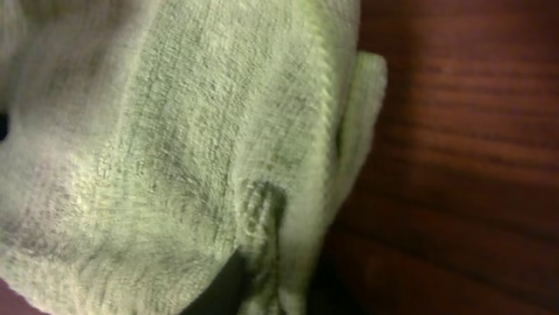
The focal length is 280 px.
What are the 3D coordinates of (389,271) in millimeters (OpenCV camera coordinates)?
(35, 36, 87)

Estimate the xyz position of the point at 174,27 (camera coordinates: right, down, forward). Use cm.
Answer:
(-4.5, -5.6, 12.4)

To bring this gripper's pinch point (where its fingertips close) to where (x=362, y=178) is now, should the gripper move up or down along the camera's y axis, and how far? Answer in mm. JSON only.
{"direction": "up", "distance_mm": 27}

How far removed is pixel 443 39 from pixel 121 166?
0.13 metres

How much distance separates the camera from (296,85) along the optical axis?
0.10 meters

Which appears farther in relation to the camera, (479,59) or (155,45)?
(155,45)

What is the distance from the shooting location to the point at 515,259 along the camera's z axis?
0.08 m

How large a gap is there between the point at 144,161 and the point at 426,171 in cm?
10.2

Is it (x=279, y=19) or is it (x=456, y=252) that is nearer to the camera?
(x=456, y=252)

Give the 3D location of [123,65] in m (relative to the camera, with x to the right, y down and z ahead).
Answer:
(-0.072, -0.043, 0.132)

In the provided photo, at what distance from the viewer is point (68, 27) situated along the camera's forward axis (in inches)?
6.37

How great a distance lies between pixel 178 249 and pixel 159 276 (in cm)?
1.1

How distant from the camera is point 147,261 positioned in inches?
4.17

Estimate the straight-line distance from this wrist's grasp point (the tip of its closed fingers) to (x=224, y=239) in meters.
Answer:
0.02

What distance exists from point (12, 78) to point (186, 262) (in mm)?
174

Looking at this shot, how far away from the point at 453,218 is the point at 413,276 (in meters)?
0.02

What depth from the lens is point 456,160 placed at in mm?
84

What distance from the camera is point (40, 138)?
0.15 m

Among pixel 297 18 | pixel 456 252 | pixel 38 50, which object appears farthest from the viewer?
pixel 38 50

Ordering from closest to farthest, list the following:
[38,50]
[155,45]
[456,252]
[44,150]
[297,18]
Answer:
[456,252]
[297,18]
[155,45]
[44,150]
[38,50]

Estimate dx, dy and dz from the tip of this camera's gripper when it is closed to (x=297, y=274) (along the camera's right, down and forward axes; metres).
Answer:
(0.006, -0.002, -0.017)

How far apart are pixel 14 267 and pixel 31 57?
12.2 cm

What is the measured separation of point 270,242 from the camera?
0.273ft

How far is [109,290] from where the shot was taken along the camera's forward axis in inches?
4.13

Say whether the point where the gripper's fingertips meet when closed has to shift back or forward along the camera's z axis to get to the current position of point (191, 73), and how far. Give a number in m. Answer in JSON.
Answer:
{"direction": "forward", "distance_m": 0.022}

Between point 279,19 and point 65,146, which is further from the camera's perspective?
point 65,146

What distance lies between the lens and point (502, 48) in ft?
0.27
